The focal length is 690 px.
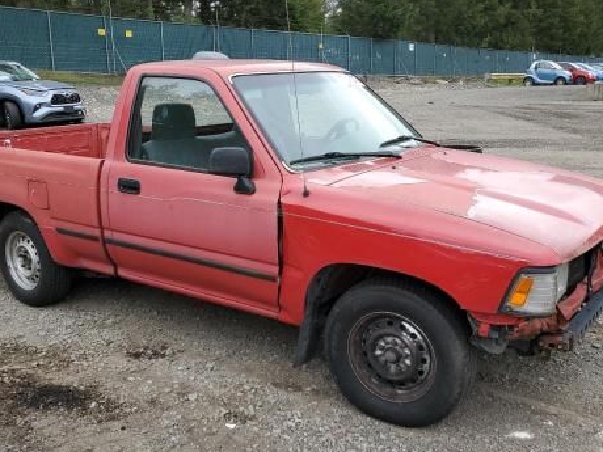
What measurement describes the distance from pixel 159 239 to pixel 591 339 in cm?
289

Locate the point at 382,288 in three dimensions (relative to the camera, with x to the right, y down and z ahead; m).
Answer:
(0.40, 0.31, 3.44)

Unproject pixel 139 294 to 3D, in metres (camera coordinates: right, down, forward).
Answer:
(-1.30, 0.55, 5.55)

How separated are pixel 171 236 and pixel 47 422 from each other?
1269 mm

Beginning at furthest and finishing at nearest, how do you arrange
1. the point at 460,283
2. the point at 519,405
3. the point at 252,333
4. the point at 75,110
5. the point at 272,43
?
1. the point at 272,43
2. the point at 75,110
3. the point at 252,333
4. the point at 519,405
5. the point at 460,283

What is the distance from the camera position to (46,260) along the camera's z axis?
509 cm

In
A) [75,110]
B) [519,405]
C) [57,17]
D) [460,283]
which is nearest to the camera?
[460,283]

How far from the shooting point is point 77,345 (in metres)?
4.59

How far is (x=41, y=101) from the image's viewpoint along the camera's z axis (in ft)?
52.1

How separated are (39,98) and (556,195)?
47.5ft

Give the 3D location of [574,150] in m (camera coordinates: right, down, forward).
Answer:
(5.15, -1.43, 13.21)

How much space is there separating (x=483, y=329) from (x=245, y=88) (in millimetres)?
1954

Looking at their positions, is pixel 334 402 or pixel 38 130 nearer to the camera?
pixel 334 402

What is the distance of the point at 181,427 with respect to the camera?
141 inches

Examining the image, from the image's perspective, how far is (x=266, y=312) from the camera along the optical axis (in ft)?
13.1

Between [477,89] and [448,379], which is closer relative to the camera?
[448,379]

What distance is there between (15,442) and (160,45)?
2968 centimetres

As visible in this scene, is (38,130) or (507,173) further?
(38,130)

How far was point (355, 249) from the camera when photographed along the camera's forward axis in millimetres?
3442

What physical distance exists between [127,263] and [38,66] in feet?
79.0

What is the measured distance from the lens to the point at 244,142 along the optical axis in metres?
3.94

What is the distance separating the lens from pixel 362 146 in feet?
14.1

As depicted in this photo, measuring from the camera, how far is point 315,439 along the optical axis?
3.45m
